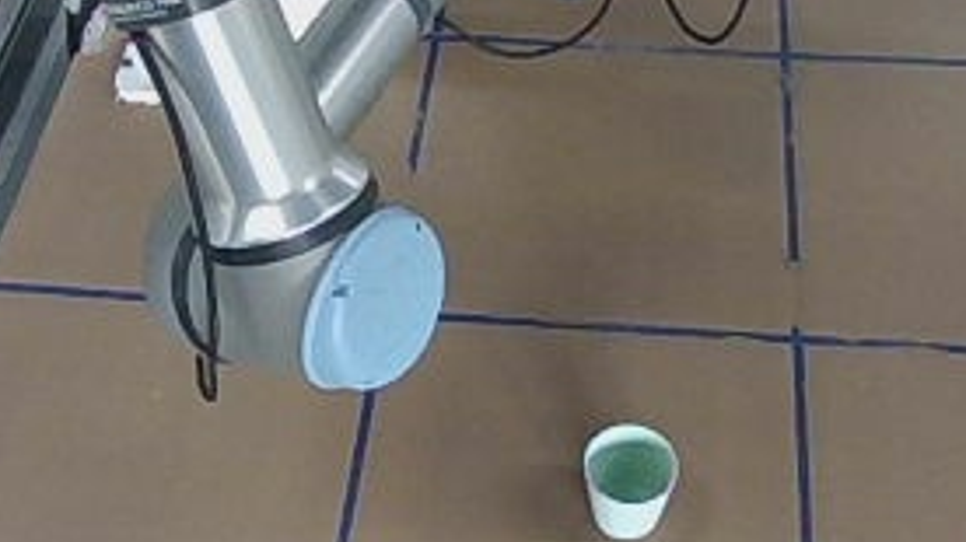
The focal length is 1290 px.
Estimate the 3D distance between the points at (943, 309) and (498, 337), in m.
0.435
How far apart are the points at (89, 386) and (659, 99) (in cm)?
66.9
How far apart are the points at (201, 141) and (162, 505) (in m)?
0.485
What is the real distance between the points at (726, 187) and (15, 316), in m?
0.722
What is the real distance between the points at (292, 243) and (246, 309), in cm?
6.3
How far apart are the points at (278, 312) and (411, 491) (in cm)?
38.6
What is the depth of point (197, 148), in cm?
74.9
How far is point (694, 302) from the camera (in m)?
1.262
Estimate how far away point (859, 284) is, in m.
1.276
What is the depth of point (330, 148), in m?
0.777
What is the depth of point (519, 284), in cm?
127.4
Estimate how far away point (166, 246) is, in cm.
85.7
